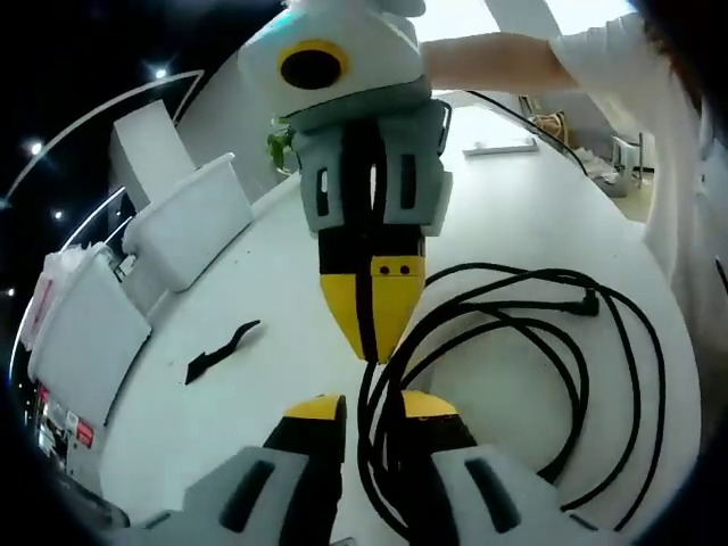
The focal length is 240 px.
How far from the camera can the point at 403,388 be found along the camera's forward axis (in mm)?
123

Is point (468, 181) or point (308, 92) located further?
point (468, 181)

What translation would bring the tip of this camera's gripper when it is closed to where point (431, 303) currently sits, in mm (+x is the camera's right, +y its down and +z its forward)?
(45, -32, 42)

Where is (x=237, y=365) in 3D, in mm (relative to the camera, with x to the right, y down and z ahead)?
(-131, 85, 195)

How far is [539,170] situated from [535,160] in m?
0.042

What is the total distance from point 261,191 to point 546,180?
3.325m

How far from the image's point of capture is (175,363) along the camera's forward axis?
246 millimetres

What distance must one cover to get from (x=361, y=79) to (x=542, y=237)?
0.599ft

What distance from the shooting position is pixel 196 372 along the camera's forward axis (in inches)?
8.22

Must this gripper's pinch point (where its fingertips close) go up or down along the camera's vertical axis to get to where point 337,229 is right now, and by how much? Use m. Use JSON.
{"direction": "up", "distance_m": 0.073}

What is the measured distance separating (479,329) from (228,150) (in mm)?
3584

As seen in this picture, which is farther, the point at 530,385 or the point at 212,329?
the point at 212,329

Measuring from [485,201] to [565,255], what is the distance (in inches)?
4.81

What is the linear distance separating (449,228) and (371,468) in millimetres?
212

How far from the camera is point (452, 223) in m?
0.233

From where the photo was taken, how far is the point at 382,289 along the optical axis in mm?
104

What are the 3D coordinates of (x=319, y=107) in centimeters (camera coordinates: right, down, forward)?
(-2.5, -8.0, 9.0)

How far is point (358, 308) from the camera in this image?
0.111 meters

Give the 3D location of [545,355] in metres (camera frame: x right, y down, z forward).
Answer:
(0.096, 0.043, 0.102)

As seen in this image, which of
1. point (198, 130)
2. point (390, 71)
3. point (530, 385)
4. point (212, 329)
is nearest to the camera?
point (390, 71)

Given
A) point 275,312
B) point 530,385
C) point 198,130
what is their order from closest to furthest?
point 530,385 → point 275,312 → point 198,130

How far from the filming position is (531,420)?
0.082 metres

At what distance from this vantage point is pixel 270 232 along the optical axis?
47.6 centimetres

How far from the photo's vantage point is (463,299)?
0.151 meters

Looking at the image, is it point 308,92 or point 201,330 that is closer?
point 308,92

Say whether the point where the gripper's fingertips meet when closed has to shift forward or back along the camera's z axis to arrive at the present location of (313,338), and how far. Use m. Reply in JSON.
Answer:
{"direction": "forward", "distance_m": 0.062}

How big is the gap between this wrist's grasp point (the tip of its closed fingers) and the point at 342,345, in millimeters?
48
